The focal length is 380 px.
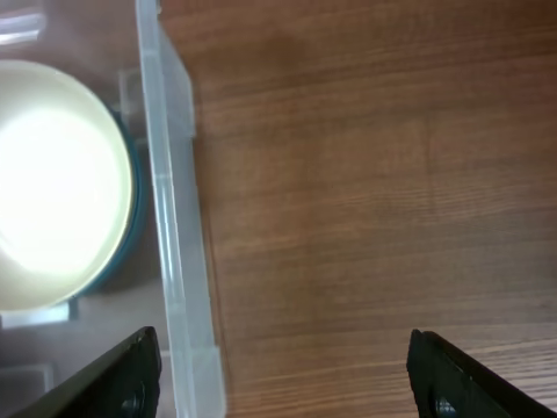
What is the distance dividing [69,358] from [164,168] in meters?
0.245

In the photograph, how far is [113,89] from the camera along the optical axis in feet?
1.252

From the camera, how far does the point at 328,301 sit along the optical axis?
350 millimetres

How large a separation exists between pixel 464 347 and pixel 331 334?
122 millimetres

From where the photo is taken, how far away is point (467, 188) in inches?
13.50

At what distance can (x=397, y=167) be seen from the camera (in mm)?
350

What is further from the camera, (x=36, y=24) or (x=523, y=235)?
(x=36, y=24)

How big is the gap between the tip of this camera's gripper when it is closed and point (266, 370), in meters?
0.283

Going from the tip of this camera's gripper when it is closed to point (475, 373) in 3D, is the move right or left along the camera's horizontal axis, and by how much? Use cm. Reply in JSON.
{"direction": "right", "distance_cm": 3.2}

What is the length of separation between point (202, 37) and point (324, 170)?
0.592 feet

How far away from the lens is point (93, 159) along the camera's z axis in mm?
350

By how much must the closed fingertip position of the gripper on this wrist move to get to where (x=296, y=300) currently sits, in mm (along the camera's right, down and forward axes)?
(13, 51, 258)

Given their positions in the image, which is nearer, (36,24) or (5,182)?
(5,182)

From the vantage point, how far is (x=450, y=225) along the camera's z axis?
34.3 cm

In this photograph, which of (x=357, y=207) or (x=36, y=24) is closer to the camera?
(x=357, y=207)

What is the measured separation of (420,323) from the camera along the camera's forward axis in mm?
340

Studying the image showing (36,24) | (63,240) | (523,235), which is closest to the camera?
(523,235)

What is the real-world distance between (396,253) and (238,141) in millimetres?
184

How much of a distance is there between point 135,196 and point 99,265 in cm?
7.8

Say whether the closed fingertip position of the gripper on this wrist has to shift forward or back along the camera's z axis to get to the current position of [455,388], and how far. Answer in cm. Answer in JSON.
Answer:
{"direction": "back", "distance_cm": 2.4}

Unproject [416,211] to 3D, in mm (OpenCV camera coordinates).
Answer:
(128, 3, 346)

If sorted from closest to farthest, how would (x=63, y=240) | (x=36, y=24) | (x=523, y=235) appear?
1. (x=523, y=235)
2. (x=63, y=240)
3. (x=36, y=24)

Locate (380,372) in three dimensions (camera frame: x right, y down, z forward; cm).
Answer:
(9.3, 15.0, 34.2)

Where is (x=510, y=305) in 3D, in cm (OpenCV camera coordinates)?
(21.1, 8.9, 33.3)

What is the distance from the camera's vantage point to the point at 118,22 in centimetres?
38.6

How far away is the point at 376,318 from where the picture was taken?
0.345 m

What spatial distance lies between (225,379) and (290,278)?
0.113 meters
